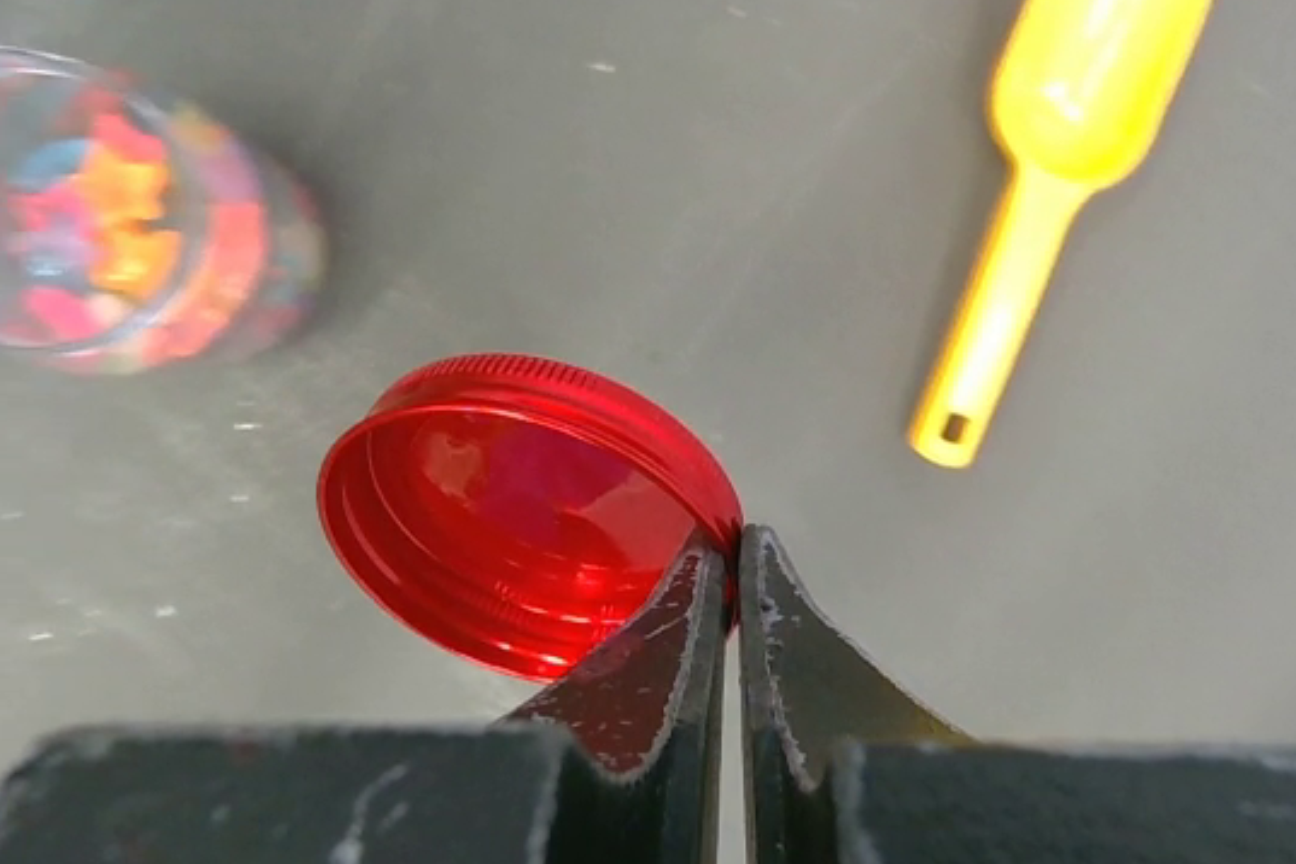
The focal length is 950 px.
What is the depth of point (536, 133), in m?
0.333
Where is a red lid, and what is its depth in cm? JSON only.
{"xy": [510, 500], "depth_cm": 15.9}
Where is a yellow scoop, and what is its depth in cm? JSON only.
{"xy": [1111, 20], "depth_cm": 32.5}
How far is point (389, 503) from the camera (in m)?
0.156
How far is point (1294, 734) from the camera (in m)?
0.439
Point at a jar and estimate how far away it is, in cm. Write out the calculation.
Position in the image: (150, 242)
Endpoints: (155, 92), (155, 365)
Span in the image = 365 - 92 = 273 px
Physical span: about 6.1 cm
Distance from the camera = focal length * physical span / span in the image = 950 * 6.1 / 273 = 21.2 cm
